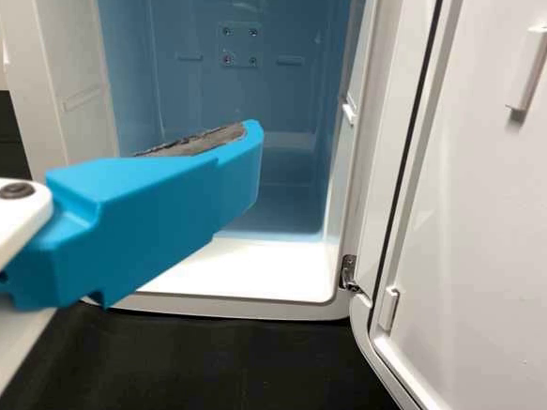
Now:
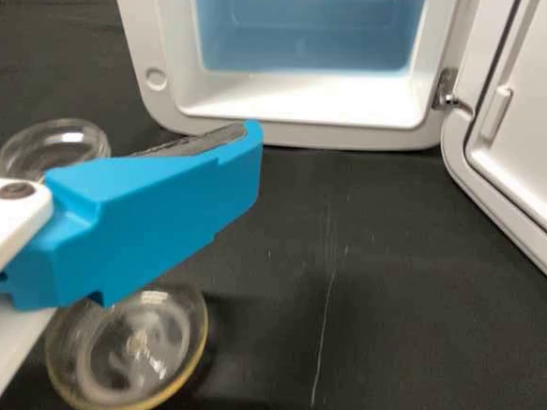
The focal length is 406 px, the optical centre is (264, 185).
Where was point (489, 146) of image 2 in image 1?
[388, 335]
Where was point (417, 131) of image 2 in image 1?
[328, 306]
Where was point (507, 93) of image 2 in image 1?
[394, 294]
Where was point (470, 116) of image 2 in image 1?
[369, 304]
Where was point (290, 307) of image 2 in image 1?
out of view
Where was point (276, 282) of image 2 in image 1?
out of view
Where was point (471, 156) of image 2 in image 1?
[374, 341]
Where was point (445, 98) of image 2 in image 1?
[347, 283]
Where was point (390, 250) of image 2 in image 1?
out of view
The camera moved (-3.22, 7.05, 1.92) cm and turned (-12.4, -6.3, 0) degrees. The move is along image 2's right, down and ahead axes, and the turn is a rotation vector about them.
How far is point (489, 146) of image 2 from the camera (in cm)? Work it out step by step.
In image 1: (388, 335)
Lens distortion: small
With the camera's turn undone = (388, 335) rotated by (12.4, 6.3, 0) degrees = (430, 245)
Parallax in y = 245 - 146 = 99 px
Pixels from centre = 245 - 185 = 60 px
Depth = (focal length · move down - pixels from centre · move ahead) / parallax = (406 · 7.05 - 60 · 1.92) / 99 = (2862.3 - 115.2) / 99 = 2747.1 / 99 = 27.7 cm
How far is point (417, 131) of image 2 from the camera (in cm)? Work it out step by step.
In image 1: (328, 306)
Lens distortion: small
With the camera's turn undone = (328, 306) rotated by (12.4, 6.3, 0) degrees = (371, 216)
Parallax in y = 216 - 131 = 85 px
Pixels from centre = 216 - 185 = 31 px
Depth = (focal length · move down - pixels from centre · move ahead) / parallax = (406 · 7.05 - 31 · 1.92) / 85 = (2862.3 - 59.52) / 85 = 2802.78 / 85 = 33.0 cm
